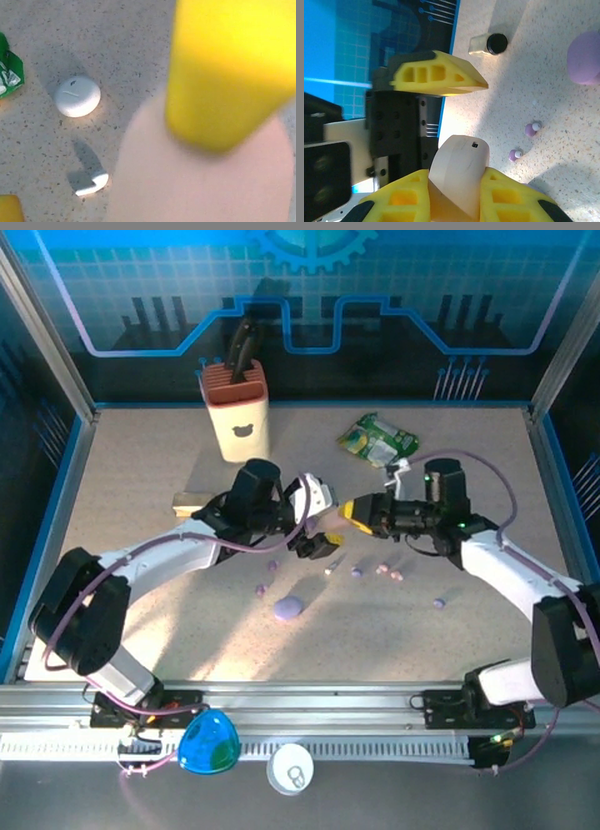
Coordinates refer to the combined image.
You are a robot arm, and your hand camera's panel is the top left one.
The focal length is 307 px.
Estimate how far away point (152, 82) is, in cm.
34.6
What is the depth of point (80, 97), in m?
0.318
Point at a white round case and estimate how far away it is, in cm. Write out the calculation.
Position in the image: (77, 95)
Edges: (57, 106), (98, 86)
Apparent span = sqrt((98 - 57)^2 + (106 - 86)^2) = 46 px
Actual span: about 4.8 cm
Depth = focal length * actual span / apparent span = 307 * 4.8 / 46 = 32.0 cm
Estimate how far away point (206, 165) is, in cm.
6.5
